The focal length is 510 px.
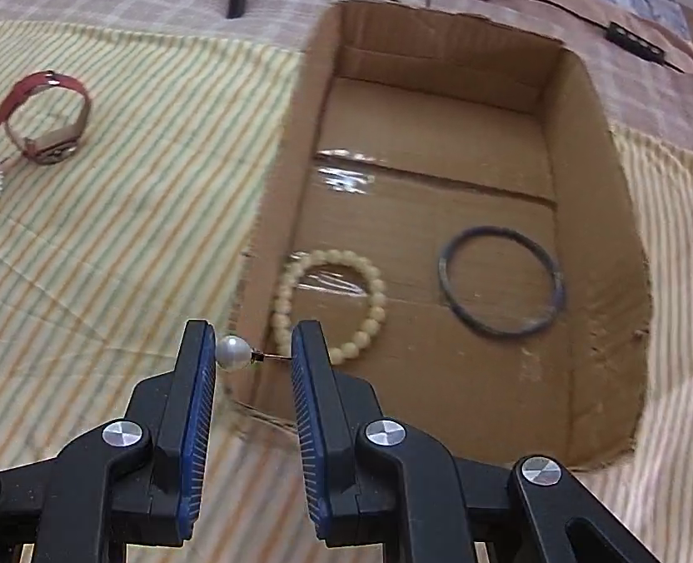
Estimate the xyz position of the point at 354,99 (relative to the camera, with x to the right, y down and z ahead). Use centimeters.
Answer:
(0.7, -11.8, 32.1)

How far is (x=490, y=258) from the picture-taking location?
10.79 inches

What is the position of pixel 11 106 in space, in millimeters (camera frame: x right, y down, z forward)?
(-197, -100, 243)

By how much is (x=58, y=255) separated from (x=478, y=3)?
414 mm

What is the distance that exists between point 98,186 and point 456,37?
24.5cm

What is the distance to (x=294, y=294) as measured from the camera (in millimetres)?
247

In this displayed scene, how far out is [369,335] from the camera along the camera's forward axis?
23.6 centimetres

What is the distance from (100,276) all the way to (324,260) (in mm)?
117

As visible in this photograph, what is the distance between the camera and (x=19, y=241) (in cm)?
24.8

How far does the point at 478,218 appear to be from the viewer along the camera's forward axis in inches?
11.24

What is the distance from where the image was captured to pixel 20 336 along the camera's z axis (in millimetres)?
223

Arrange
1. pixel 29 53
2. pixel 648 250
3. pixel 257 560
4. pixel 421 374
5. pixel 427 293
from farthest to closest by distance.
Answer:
1. pixel 29 53
2. pixel 648 250
3. pixel 427 293
4. pixel 421 374
5. pixel 257 560

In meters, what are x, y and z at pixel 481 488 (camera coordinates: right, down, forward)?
(0.023, 0.034, 0.078)

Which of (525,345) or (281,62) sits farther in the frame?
(281,62)

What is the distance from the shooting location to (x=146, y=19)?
0.361 meters

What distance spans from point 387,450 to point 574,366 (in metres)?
0.197

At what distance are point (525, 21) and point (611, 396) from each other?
0.360m

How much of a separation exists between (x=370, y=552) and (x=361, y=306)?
0.116 metres

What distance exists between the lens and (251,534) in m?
0.199

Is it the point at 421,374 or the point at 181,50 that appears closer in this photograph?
the point at 421,374

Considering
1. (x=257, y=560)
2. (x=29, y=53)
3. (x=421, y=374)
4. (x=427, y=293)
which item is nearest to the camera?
(x=257, y=560)

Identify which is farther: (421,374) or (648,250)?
(648,250)

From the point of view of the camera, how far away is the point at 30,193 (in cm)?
26.4
